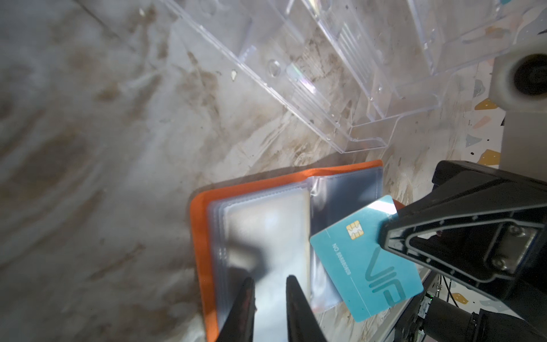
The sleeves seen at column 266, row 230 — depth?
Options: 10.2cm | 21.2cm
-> 10.2cm
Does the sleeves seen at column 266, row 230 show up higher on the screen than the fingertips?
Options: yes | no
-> yes
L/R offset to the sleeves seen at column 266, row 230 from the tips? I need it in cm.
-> Left by 0.1cm.
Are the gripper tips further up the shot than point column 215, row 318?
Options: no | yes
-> yes
